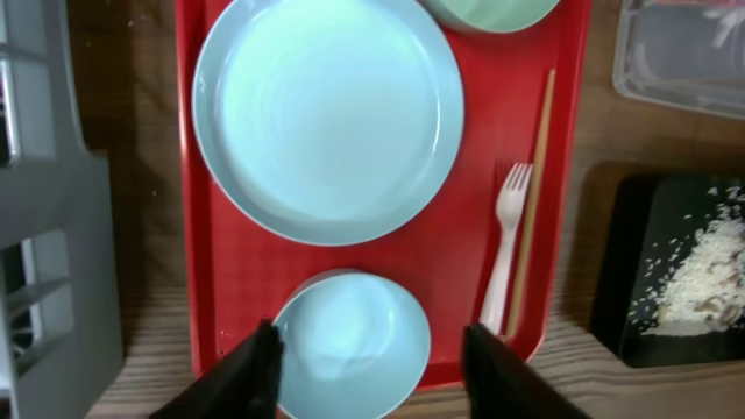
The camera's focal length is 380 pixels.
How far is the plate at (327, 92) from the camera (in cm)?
26.1
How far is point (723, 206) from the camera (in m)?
0.393
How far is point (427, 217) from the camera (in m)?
0.310
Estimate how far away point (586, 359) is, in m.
0.388
